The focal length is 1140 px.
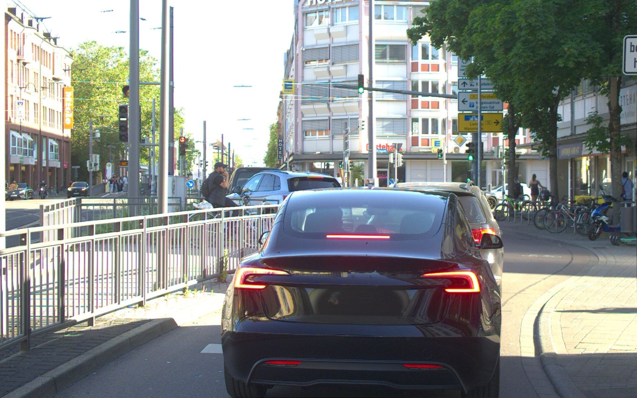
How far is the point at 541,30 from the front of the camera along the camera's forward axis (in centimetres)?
2760

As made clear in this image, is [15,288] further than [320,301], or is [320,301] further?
[15,288]

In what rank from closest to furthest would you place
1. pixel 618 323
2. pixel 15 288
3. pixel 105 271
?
1. pixel 15 288
2. pixel 105 271
3. pixel 618 323

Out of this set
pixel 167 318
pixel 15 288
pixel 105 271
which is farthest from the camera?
pixel 167 318

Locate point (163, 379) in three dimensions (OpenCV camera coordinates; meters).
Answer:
(-1.16, 1.38, 8.57)

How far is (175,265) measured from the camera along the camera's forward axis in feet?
40.7

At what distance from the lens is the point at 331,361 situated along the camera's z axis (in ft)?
22.2

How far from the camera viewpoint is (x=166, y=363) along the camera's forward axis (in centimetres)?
926

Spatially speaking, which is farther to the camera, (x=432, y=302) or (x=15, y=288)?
(x=15, y=288)

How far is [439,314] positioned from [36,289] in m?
3.66

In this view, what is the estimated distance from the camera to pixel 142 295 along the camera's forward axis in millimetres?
11557

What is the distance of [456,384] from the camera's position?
6.75 metres

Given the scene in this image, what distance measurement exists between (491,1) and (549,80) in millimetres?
3455

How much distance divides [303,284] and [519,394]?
2.21 metres

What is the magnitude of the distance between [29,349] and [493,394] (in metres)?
3.75

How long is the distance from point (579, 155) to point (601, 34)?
15310 mm

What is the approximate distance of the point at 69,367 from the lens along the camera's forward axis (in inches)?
328

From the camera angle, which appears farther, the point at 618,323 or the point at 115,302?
the point at 618,323

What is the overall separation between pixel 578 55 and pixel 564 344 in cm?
1811

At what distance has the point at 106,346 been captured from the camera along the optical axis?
9331mm

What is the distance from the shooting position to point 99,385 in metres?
8.23

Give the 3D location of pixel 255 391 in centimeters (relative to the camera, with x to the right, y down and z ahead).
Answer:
(-38, 122, 710)

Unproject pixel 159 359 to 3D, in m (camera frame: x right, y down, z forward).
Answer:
(-1.30, 1.36, 9.43)
